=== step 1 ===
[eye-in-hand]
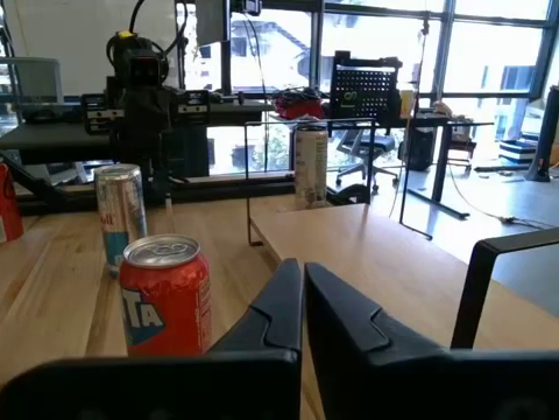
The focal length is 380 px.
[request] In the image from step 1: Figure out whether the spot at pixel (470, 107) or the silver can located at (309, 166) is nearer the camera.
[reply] The silver can located at (309, 166).
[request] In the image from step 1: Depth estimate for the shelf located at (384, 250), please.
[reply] 46.2 cm.
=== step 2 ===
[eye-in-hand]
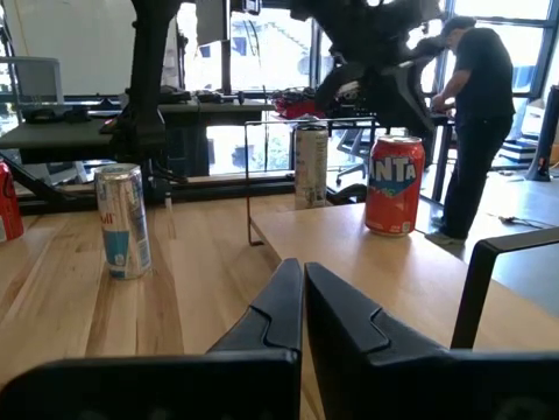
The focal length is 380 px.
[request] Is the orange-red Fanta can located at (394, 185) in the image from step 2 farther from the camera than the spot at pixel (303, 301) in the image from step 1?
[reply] Yes.
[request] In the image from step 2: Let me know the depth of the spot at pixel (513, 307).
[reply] 35.1 cm.
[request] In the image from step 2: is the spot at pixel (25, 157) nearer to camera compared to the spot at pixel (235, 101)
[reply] Yes.
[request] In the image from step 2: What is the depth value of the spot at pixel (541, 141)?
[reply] 385.3 cm.
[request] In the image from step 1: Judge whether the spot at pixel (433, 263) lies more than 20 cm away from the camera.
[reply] Yes.
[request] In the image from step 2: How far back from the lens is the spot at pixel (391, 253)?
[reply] 45.5 cm.
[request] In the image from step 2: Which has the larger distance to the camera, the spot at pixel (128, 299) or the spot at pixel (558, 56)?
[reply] The spot at pixel (558, 56).
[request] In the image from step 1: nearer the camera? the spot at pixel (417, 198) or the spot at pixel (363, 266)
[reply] The spot at pixel (363, 266).
